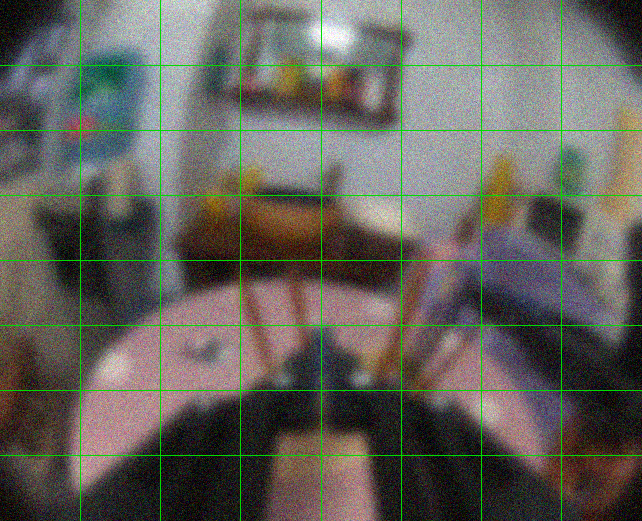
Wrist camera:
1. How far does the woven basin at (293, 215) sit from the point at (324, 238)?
approx. 15.9 centimeters
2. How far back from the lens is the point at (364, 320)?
approx. 52.0 centimeters
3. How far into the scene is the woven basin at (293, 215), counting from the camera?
approx. 72.9 centimeters
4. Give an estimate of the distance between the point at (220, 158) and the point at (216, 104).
approx. 27.6 centimeters
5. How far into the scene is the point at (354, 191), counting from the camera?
approx. 112.7 centimeters
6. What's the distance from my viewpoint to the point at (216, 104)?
approx. 78.4 centimeters
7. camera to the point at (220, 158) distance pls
approx. 100.2 centimeters
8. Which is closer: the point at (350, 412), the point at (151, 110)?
the point at (350, 412)
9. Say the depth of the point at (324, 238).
approx. 84.4 centimeters
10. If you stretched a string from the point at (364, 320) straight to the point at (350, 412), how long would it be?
approx. 46.2 centimeters
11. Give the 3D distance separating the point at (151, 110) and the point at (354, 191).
approx. 94.6 centimeters
